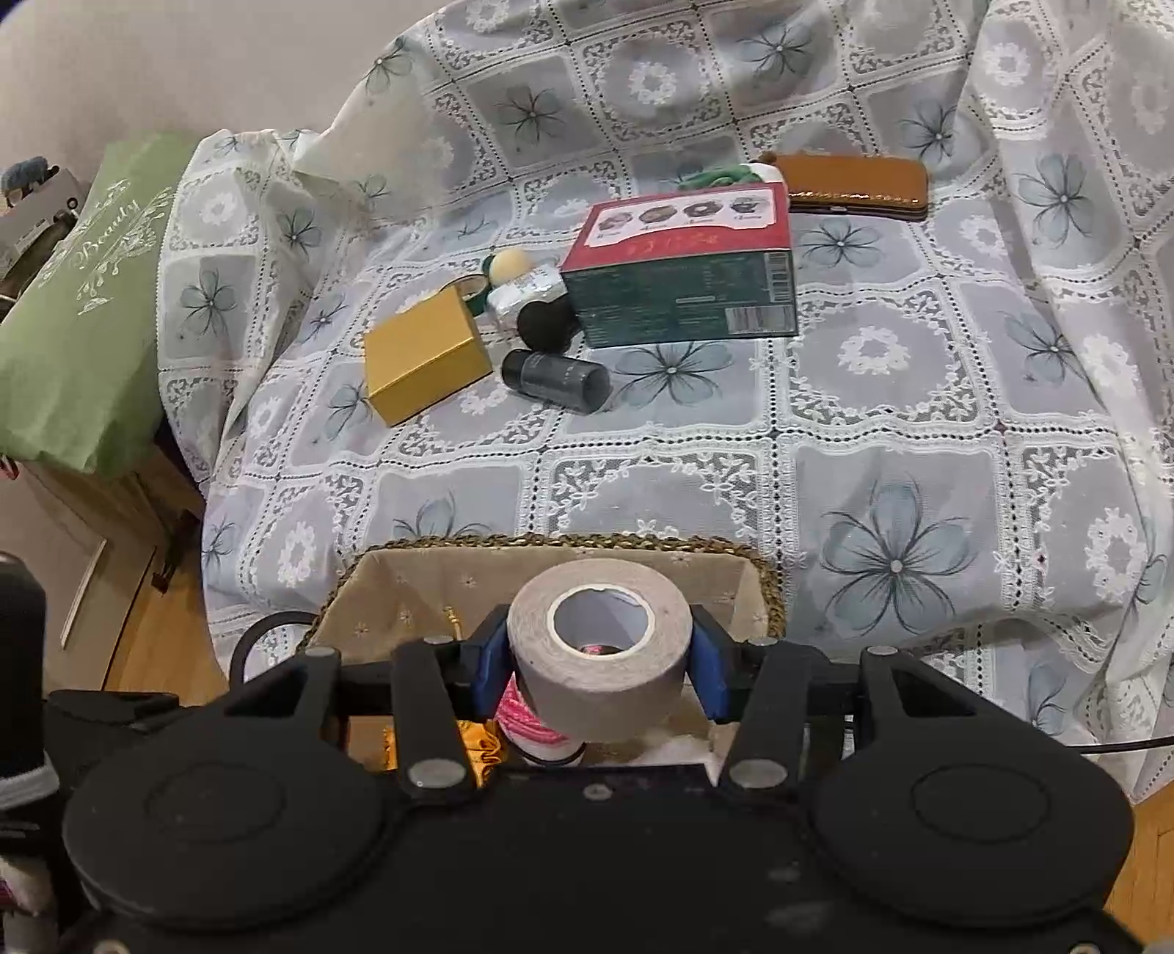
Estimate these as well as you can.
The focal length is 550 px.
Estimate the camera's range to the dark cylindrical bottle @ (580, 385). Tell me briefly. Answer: About 29.6 cm from the camera.
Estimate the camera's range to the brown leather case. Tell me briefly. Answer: About 34.6 cm from the camera.
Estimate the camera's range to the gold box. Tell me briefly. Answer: About 34.8 cm from the camera.
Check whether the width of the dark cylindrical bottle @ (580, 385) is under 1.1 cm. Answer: No
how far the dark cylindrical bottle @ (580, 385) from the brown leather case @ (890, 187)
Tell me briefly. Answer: Around 30.6 cm.
